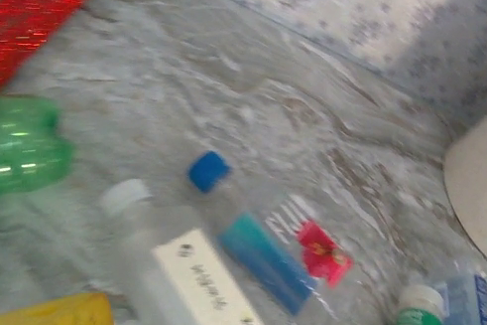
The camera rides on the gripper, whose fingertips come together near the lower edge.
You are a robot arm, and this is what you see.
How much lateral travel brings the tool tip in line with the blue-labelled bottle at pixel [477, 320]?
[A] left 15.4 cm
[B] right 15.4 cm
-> [B]
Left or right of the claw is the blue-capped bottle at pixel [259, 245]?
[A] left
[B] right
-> [A]
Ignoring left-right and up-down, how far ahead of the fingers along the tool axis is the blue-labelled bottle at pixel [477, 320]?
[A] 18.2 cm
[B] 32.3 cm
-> [A]
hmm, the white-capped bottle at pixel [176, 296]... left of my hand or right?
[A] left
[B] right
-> [A]
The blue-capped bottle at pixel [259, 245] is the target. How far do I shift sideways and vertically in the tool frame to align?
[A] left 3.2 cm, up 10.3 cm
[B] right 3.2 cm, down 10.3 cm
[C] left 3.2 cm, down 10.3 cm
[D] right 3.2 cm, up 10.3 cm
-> [C]
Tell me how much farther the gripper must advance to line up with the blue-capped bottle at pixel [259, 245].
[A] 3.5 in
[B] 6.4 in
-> [B]
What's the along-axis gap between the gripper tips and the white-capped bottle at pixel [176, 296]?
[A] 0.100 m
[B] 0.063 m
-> [A]
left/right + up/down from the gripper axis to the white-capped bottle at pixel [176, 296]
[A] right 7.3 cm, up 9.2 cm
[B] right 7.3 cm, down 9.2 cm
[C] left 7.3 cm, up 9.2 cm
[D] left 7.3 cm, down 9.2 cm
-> [D]
